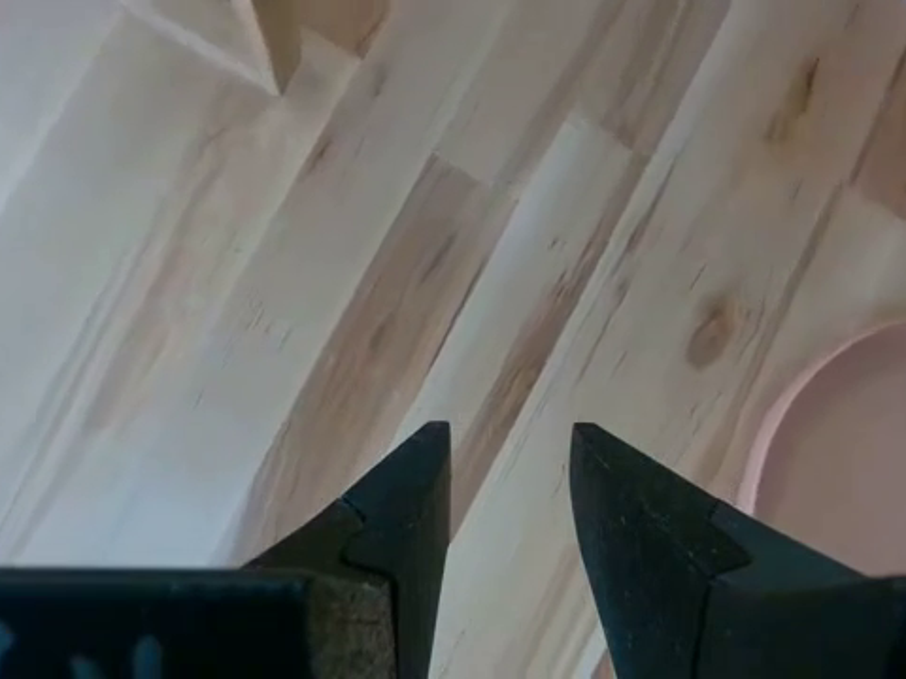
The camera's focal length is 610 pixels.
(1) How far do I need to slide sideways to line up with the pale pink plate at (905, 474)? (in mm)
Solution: 209 mm to the right.
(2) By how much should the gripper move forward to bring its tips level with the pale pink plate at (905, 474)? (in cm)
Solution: 16.5 cm.
